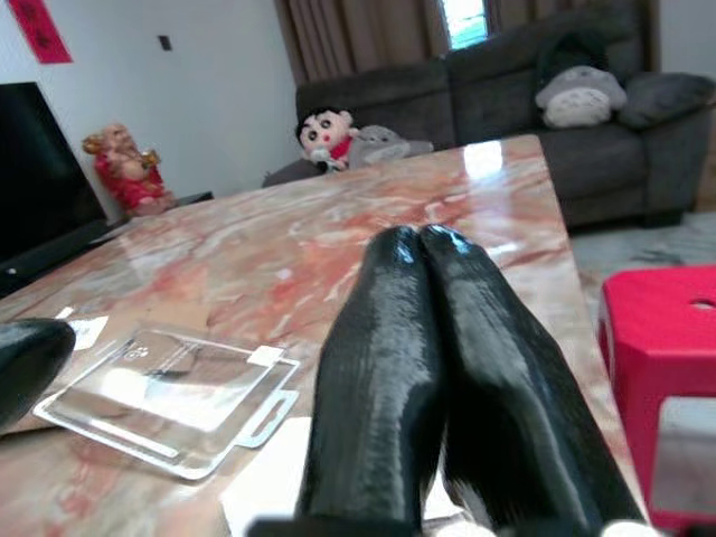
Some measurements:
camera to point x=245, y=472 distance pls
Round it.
I'd say 24 cm.

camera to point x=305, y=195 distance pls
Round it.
I'd say 87 cm.

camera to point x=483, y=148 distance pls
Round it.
I'd say 83 cm.

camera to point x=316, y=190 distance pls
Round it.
I'd say 87 cm.

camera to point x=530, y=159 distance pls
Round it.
I'd say 68 cm.

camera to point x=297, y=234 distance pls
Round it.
I'd say 65 cm.

